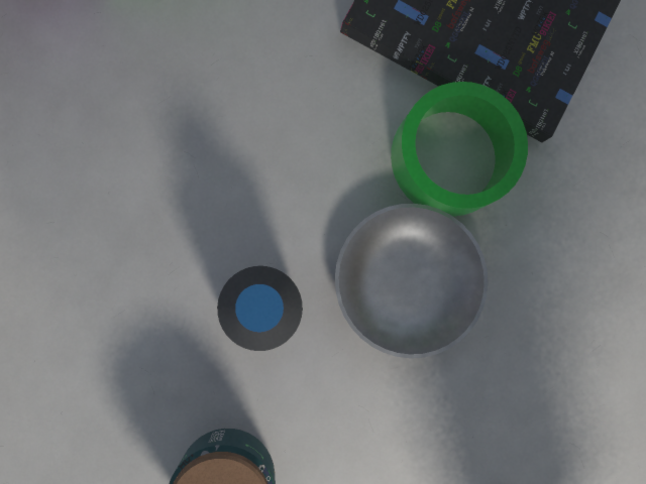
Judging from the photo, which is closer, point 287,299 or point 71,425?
point 287,299

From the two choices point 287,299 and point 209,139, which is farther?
point 209,139

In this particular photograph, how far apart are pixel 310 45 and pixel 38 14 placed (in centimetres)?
21.7

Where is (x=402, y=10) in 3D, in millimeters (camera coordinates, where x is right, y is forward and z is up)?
(63, 585, 184)

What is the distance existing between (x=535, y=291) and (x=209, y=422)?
0.915 feet

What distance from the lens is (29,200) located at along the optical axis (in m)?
0.572

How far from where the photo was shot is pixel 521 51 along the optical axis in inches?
23.20

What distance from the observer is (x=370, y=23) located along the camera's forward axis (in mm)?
582

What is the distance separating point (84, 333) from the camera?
0.566m

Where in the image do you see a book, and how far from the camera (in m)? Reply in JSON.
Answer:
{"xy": [491, 46], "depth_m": 0.588}

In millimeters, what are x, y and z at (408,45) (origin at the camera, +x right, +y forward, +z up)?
(68, 583, 156)

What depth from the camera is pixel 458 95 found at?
21.86 inches

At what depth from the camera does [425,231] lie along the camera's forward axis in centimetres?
58.4

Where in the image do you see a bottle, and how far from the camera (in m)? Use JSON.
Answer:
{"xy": [259, 308], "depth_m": 0.462}

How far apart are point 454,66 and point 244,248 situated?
0.221 m

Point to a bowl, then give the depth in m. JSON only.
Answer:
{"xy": [411, 280], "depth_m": 0.584}

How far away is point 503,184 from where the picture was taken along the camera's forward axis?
551 millimetres

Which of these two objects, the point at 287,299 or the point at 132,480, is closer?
the point at 287,299

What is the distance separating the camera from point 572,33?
59.4 centimetres

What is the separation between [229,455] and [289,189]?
215 millimetres
